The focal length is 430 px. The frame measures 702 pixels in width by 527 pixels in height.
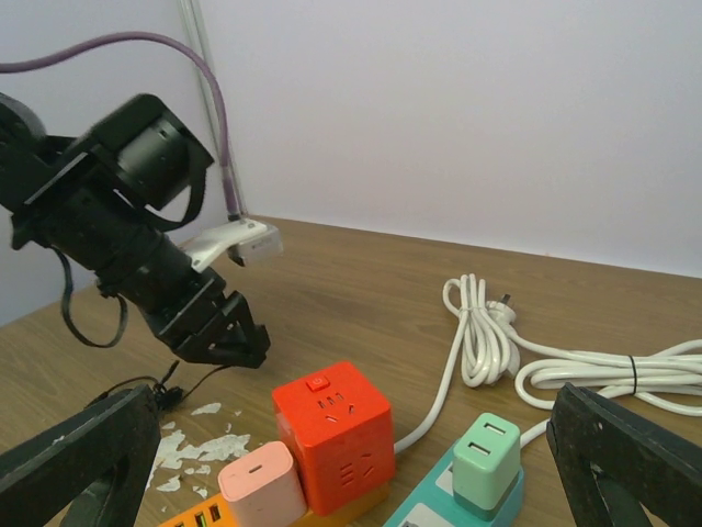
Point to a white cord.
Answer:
[494, 340]

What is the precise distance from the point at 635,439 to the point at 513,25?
577 millimetres

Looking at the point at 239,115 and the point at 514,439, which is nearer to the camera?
the point at 514,439

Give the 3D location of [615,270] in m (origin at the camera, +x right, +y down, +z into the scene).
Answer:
(0.332, 0.007, 0.537)

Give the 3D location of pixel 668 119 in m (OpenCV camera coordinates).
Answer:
(0.353, -0.163, 0.475)

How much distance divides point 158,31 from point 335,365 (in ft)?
2.505

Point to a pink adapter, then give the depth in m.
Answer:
(261, 481), 0.242 m

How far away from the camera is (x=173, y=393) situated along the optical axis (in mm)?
414

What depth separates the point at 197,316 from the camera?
1.083ft

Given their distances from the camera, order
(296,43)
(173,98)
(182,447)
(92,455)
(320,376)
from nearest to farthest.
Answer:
(92,455) → (320,376) → (182,447) → (296,43) → (173,98)

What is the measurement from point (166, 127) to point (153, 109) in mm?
16

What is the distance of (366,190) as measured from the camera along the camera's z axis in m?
0.758

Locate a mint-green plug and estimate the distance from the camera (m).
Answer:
[486,459], 0.234 m

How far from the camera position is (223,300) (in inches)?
13.76

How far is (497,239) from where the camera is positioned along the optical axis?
656 millimetres

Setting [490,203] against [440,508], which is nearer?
[440,508]

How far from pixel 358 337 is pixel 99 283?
26.2 cm

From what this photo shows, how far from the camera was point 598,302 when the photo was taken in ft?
1.578

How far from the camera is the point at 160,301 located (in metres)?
0.324

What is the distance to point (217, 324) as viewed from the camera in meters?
0.340
